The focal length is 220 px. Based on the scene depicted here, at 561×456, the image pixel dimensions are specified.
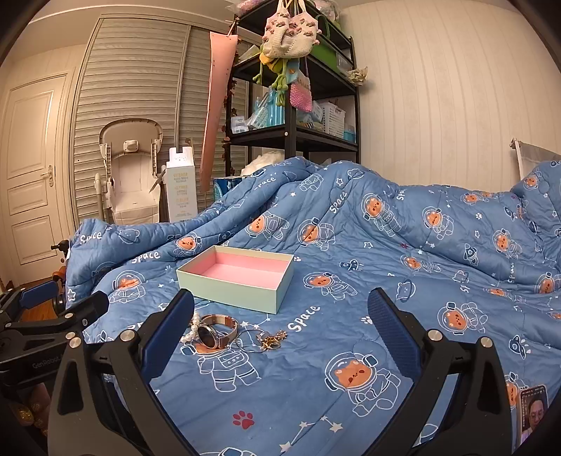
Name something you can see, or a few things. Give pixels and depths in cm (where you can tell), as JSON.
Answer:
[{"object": "pearls", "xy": [191, 332]}, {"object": "phone", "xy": [533, 410]}, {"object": "gold charm", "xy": [270, 340], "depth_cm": 27.7}, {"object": "watch", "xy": [214, 332], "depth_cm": 25.3}]

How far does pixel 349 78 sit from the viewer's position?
1.17 m

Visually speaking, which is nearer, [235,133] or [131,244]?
[131,244]

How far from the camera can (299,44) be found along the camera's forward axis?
64.3 cm

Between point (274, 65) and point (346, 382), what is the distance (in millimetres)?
1076

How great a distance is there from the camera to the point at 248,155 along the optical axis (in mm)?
2115

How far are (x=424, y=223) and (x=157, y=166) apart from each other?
61.46 inches

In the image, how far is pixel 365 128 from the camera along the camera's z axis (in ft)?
4.48

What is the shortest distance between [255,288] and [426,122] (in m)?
1.45

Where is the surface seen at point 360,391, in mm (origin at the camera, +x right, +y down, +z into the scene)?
(93, 190, 181)

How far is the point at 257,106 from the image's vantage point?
43.20 inches

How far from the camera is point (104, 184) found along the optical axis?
104.0 centimetres

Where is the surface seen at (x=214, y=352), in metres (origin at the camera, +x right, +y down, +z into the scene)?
(-0.088, 0.168, 0.243)

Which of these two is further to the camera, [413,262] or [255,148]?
[255,148]

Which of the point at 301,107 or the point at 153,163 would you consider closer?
the point at 301,107

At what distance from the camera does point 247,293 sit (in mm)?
338

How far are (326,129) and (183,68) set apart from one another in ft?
4.41

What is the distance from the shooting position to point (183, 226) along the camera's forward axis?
554mm
